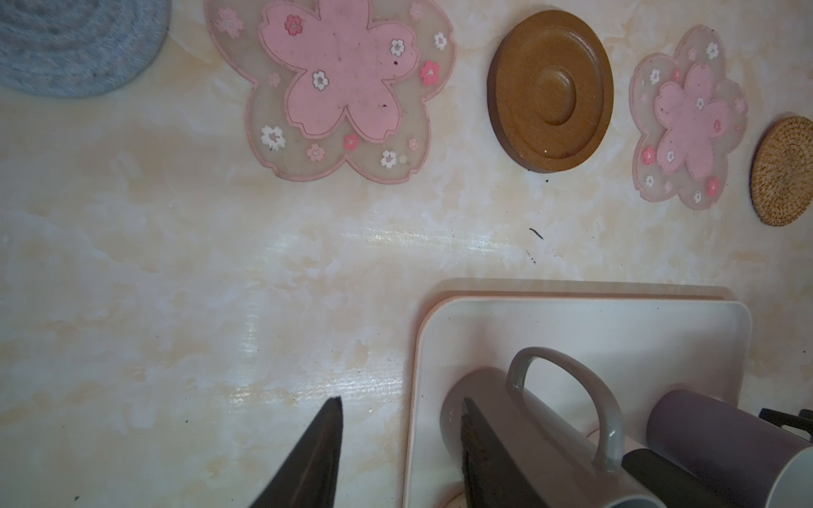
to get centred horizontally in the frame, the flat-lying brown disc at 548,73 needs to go left.
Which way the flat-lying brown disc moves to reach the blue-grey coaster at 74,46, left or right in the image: left.
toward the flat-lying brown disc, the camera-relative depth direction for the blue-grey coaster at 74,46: farther
